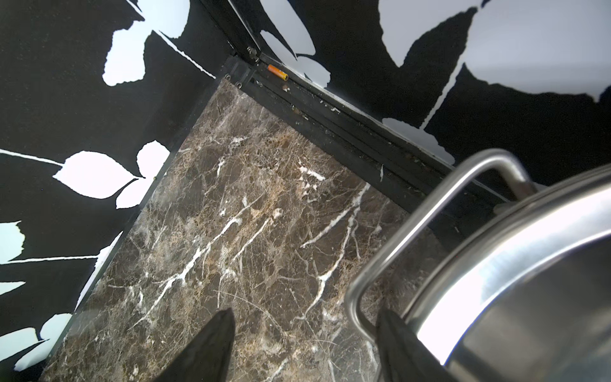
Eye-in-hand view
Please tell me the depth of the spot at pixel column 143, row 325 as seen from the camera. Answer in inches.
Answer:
14.0
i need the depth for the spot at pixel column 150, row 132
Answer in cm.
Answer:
35.8
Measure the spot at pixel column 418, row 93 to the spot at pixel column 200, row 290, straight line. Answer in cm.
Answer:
37.3
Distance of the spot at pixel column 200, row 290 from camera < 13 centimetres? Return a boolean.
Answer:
false
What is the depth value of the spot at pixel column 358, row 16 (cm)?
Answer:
18.0
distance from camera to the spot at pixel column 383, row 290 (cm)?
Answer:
24.9
